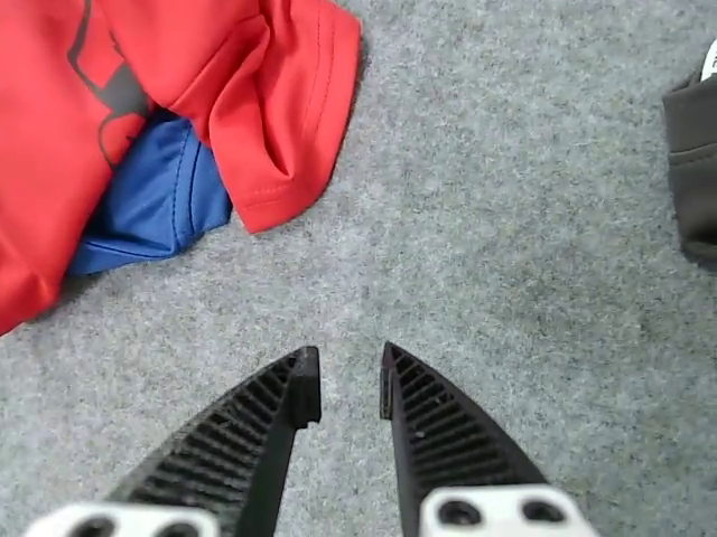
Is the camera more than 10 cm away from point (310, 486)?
yes

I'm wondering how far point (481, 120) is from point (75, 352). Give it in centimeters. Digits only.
20.8

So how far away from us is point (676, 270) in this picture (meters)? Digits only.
0.186

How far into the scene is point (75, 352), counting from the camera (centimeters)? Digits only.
23.8

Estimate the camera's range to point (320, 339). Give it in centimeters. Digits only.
21.3

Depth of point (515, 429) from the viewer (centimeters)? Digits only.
19.9

